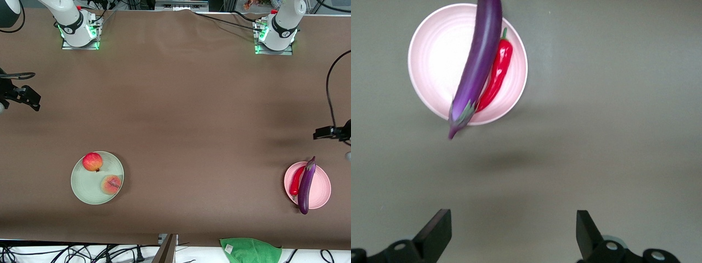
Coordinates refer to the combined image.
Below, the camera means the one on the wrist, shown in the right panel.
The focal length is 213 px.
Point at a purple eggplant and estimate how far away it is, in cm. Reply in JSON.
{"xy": [479, 65], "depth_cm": 32.7}
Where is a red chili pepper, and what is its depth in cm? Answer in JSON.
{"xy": [496, 75], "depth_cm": 36.8}
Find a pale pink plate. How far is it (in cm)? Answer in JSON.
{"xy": [439, 60], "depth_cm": 36.6}
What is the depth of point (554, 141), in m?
0.44
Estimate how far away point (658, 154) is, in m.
0.47
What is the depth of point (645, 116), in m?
0.44
